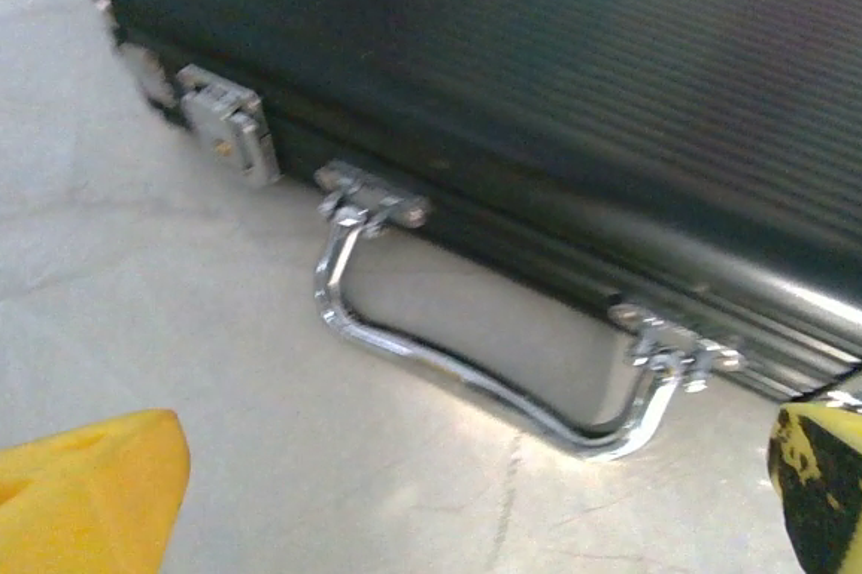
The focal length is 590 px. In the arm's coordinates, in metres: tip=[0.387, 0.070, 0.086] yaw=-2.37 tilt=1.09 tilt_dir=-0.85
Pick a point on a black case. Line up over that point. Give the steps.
Black case: at (595, 54)
Spot straight below the gripper: (450, 519)
Offset right in the image ≈ 0.033 m
Offset up in the image ≈ 0.103 m
Image right, in the arm's axes = (cos(yaw), sin(yaw)) = (cos(-2.37), sin(-2.37)) = (-0.717, -0.697)
Image up, in the arm's axes = (-sin(yaw), cos(yaw)) = (0.697, -0.717)
Move = offset right × image right + offset up × image up = 0.033 × (-0.717, -0.697) + 0.103 × (0.697, -0.717) = (0.048, -0.097) m
Target = tip + move = (0.387, 0.070) + (0.048, -0.097) = (0.435, -0.027) m
Distance to move = √(0.048² + (-0.097)²) = 0.108 m
Lined up to begin with (within 0.02 m)? 0.108 ≥ 0.02, so no
